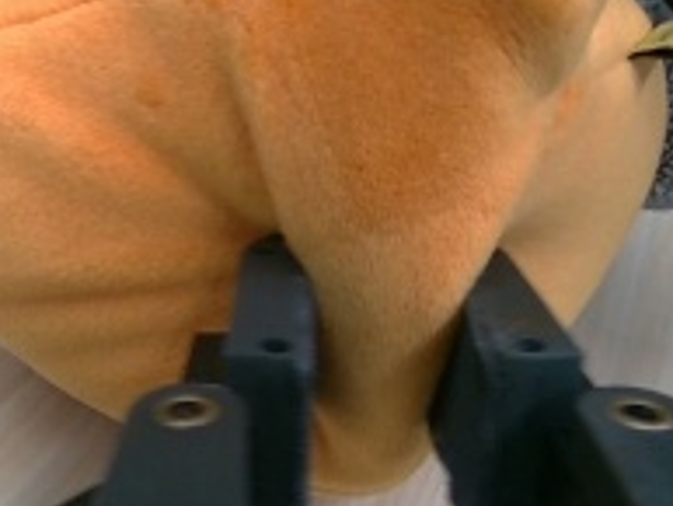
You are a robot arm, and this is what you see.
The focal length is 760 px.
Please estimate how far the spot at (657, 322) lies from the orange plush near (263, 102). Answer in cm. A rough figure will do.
19
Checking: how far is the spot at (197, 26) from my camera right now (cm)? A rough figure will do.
8
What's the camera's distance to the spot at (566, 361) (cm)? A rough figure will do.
8
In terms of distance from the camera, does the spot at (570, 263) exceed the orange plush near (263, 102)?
yes
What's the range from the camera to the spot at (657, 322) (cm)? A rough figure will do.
23
